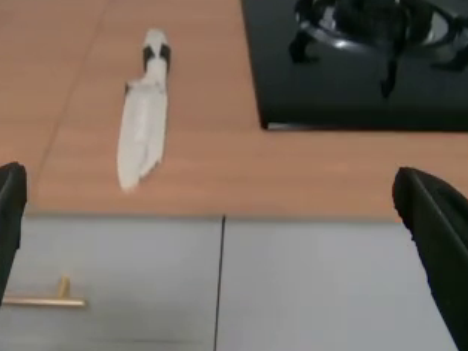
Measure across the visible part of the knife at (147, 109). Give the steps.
Physical span ≈ 4.0 cm
Edges: (123, 107), (166, 112)
Span in the image = √((166 - 123)² + (112 - 107)²) = 43 px
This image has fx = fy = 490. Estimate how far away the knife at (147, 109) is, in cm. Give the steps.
Depth = focal length × physical span / span in the image = 490 × 4.0 / 43 = 45.6 cm
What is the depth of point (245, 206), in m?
0.388
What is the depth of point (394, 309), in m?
0.536
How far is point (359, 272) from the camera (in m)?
0.479
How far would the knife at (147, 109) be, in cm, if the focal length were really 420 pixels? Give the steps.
Depth = focal length × physical span / span in the image = 420 × 4.0 / 43 = 39.1 cm
